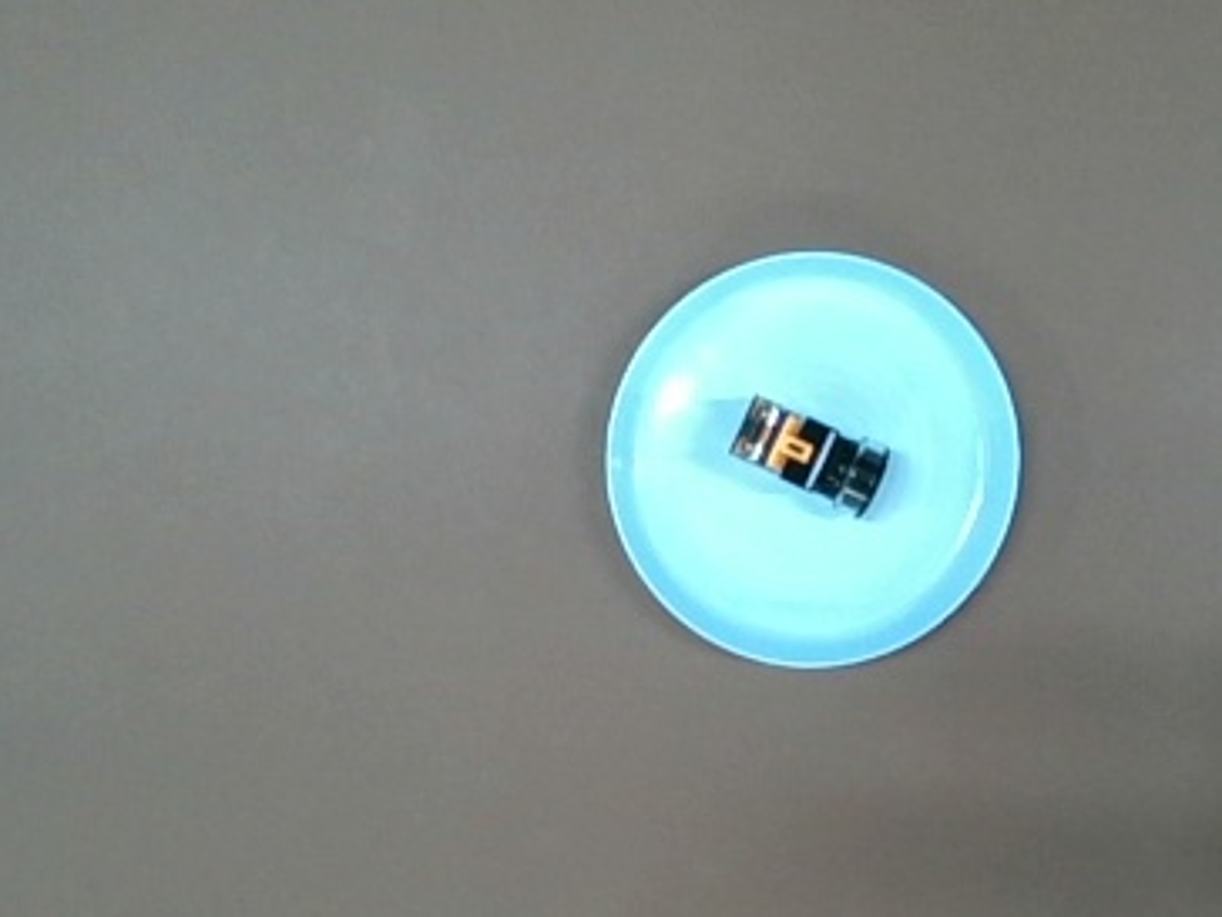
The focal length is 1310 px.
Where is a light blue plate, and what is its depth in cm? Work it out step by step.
Location: (790, 582)
Endpoints: (814, 253), (814, 666)
Span in pixels = 666 − 253 = 413 px
Actual span ≈ 18.5 cm
Distance = focal length × actual span / span in pixels = 1310 × 18.5 / 413 = 58.7 cm
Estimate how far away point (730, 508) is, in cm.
60.2
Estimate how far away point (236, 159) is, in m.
0.59
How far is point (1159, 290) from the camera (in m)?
0.59
